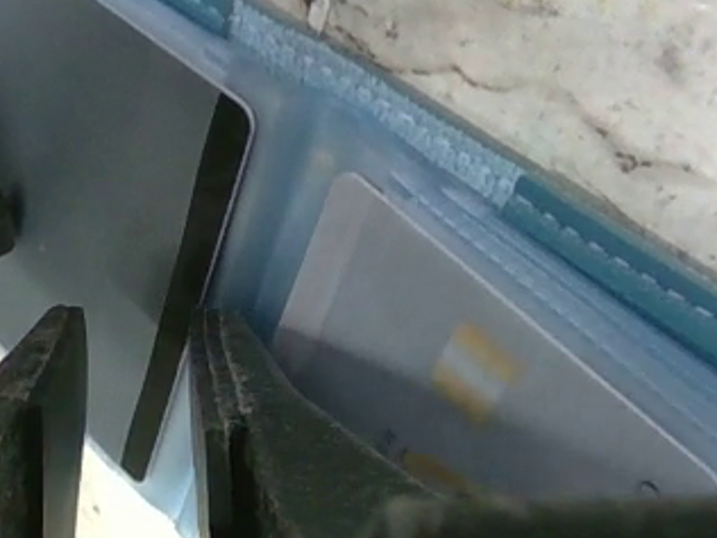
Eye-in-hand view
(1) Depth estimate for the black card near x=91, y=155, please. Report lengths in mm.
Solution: About 150 mm from the camera.
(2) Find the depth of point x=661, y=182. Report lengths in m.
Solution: Close to 0.109 m.
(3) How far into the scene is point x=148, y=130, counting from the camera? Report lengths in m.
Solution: That's 0.140 m.
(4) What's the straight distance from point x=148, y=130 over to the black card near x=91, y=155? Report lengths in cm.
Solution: Roughly 1.5 cm in a straight line.
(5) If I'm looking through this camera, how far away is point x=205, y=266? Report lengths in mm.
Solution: 144 mm.
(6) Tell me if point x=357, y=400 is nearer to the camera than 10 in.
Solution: yep
